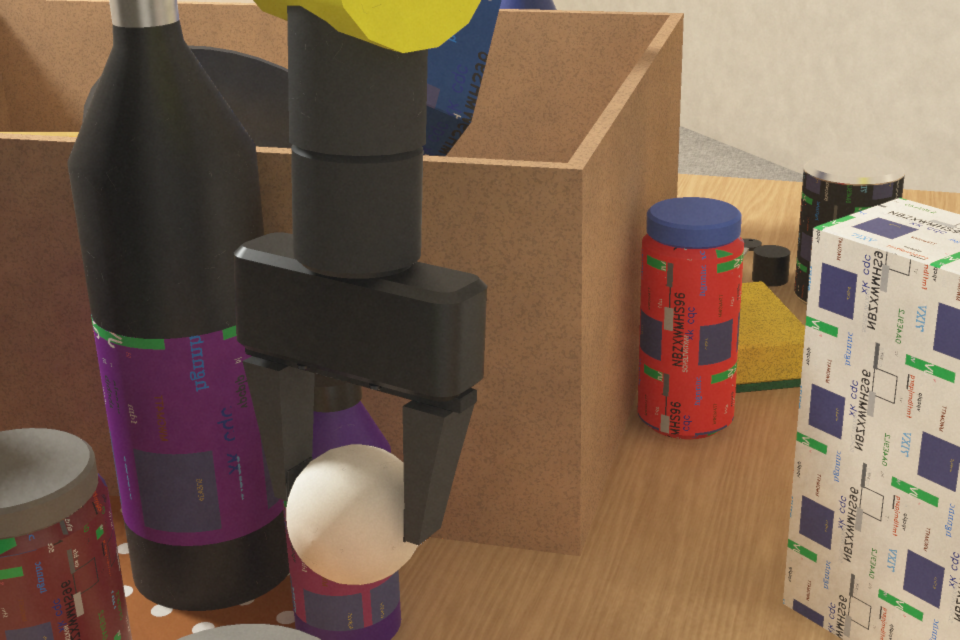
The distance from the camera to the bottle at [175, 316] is 61.1 cm.
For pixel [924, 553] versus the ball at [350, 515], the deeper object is pixel [924, 553].
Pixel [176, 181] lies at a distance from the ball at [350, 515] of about 18.1 cm.
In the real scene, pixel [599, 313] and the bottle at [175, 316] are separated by 23.0 cm, point to point.
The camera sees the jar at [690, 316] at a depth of 79.1 cm.
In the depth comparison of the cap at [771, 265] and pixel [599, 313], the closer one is pixel [599, 313].
